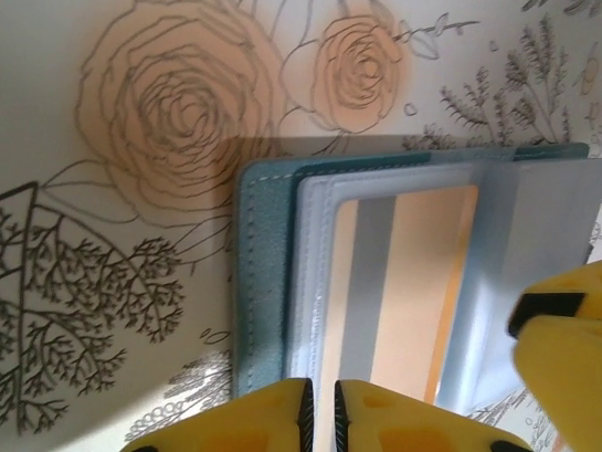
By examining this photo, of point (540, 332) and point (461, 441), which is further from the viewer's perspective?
point (540, 332)

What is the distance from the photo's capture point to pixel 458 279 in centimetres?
13.5

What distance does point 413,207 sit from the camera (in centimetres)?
11.2

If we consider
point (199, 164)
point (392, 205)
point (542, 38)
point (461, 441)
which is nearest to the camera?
point (461, 441)

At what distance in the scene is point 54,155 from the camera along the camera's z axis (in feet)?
0.23

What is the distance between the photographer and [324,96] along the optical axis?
9.8cm

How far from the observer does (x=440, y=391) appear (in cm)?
15.2

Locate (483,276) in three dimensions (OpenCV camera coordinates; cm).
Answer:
(5.9, 1.6, 13.6)

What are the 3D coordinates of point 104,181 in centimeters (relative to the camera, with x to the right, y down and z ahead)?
(-3.4, -0.8, 7.6)

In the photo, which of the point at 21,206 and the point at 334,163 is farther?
the point at 334,163

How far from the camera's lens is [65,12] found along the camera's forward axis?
6.7 centimetres

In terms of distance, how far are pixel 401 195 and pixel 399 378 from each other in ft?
0.20

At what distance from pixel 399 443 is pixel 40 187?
0.07 m

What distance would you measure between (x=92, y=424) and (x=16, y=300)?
0.03 metres

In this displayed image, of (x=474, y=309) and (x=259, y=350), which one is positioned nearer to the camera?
(x=259, y=350)

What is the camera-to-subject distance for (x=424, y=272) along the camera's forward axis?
0.12 m

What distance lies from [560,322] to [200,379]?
87mm

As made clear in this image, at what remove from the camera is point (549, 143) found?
163 millimetres

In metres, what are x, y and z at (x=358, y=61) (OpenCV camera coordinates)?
(0.013, -0.038, 0.100)

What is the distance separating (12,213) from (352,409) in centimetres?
6.5

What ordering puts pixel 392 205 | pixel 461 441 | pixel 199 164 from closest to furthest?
1. pixel 461 441
2. pixel 199 164
3. pixel 392 205

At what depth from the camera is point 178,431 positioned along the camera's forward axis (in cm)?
6.8

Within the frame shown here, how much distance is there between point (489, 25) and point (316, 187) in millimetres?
77
